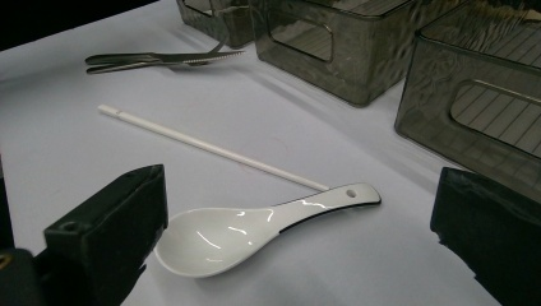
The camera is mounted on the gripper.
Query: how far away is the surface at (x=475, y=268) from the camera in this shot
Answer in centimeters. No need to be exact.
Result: From where the picture was taken, the surface at (x=475, y=268) is about 7 centimeters away.
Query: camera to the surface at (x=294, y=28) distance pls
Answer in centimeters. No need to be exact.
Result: Along the camera's viewing axis, the surface at (x=294, y=28) is 34 centimeters out.
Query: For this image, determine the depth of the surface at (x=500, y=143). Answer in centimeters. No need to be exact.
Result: The range from the camera to the surface at (x=500, y=143) is 16 centimeters.
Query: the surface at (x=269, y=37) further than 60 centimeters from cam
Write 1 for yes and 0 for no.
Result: 0
